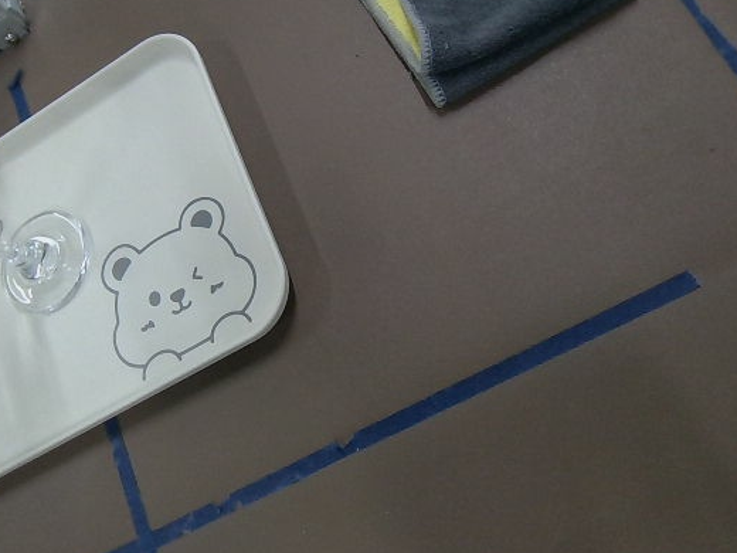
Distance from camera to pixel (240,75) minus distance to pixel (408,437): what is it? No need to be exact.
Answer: 9 cm
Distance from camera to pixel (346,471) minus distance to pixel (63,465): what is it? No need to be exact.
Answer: -6 cm
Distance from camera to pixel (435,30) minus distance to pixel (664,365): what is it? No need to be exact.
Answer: 5 cm
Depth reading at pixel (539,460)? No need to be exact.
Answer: 31 cm
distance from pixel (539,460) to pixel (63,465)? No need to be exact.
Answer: 29 cm
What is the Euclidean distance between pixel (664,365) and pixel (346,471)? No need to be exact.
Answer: 17 cm
